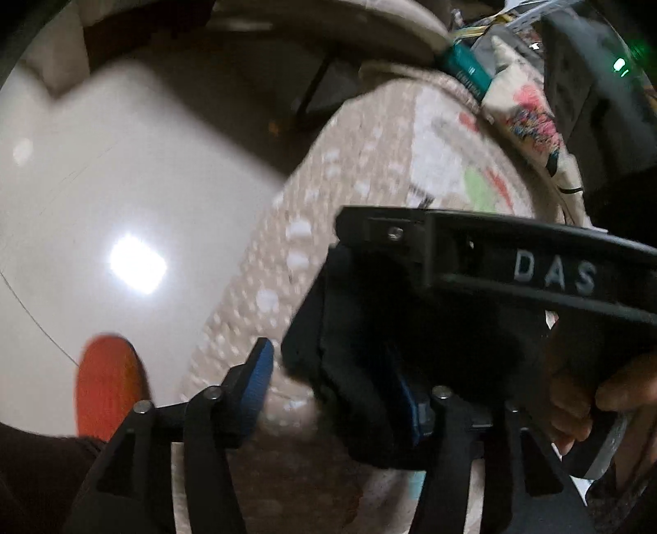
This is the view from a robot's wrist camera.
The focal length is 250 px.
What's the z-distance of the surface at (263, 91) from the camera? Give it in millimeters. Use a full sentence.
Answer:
The z-distance from the camera to the surface at (263, 91) is 592 millimeters.
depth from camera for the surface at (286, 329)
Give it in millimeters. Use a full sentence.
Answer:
The surface at (286, 329) has a depth from the camera of 128 millimeters.
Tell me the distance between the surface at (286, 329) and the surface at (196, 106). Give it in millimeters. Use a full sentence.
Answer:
The direct distance between the surface at (286, 329) and the surface at (196, 106) works out to 654 millimeters.
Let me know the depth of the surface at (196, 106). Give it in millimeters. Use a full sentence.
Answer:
In this image, the depth of the surface at (196, 106) is roughly 470 millimeters.
